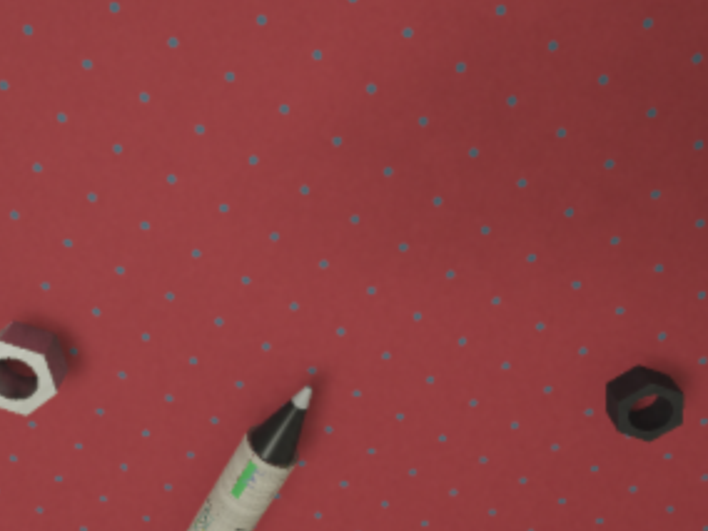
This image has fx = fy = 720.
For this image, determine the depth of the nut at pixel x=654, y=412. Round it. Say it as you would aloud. Eight inches
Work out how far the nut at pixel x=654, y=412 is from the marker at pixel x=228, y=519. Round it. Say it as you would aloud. Five inches
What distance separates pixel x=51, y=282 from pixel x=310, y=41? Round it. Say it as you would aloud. Three inches
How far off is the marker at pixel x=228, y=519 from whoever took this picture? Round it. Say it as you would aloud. Seven inches
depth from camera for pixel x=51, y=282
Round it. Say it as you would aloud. Seven inches
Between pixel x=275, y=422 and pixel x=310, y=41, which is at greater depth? Pixel x=275, y=422
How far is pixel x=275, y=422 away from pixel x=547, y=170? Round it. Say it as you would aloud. Four inches
